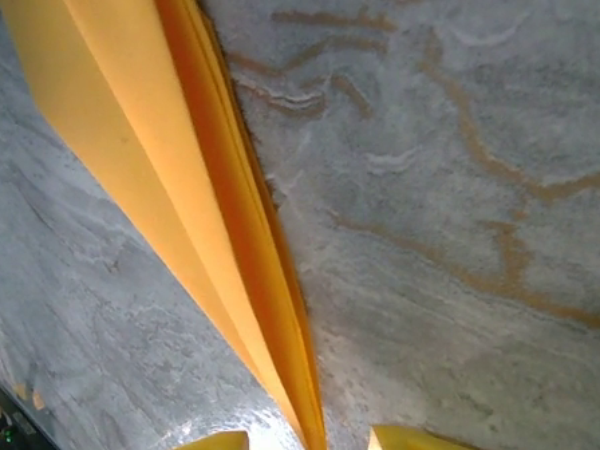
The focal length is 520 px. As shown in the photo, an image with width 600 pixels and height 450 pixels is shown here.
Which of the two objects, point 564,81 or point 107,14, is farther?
point 107,14

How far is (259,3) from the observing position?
0.273ft

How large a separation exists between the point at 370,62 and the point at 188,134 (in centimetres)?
4.3

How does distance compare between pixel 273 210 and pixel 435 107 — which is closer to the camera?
pixel 435 107

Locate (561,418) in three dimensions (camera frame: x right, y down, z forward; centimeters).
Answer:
(3.5, 2.5, 6.7)

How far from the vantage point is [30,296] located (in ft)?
0.85

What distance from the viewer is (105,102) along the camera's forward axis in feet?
0.42

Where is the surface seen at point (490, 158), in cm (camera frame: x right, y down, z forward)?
(2.3, -0.8, 6.3)

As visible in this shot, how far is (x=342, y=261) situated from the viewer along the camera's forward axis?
8.8 cm

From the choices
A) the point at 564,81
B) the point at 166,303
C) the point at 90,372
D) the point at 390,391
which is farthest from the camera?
the point at 90,372

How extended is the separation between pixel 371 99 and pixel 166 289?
3.54 inches

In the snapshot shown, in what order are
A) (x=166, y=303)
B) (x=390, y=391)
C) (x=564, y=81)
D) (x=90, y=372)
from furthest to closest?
(x=90, y=372) > (x=166, y=303) > (x=390, y=391) > (x=564, y=81)

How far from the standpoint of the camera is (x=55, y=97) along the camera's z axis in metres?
0.15

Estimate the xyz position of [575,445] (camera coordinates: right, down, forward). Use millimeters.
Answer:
(36, 29, 67)

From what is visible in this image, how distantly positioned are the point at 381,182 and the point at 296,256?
2.6 cm

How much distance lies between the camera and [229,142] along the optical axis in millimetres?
96

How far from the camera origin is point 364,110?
0.07 m

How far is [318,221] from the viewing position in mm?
89

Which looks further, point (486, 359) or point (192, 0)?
point (192, 0)

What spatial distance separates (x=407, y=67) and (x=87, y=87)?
0.09 metres

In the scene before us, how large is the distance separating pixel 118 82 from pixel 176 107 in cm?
2.5

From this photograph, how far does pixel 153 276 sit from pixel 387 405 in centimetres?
8.0

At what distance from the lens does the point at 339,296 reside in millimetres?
91
